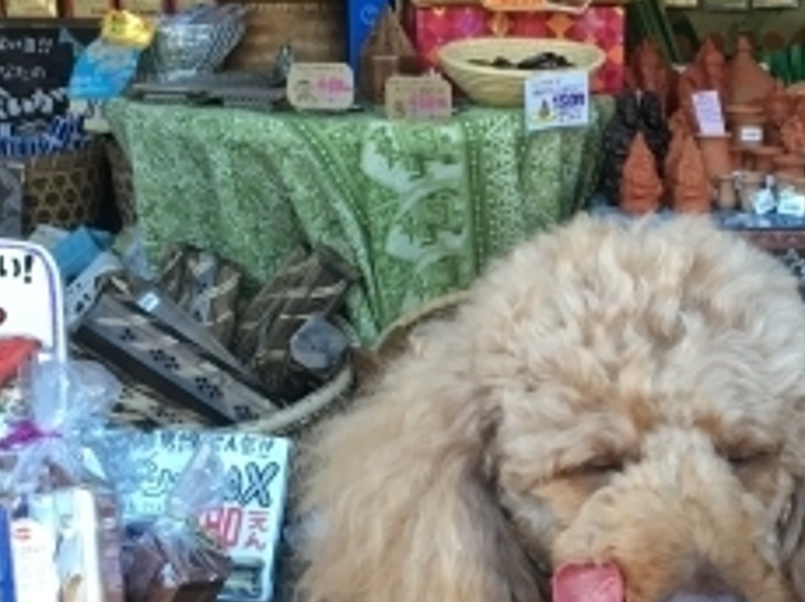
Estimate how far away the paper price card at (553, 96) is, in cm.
335.1
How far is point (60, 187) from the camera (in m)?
4.645
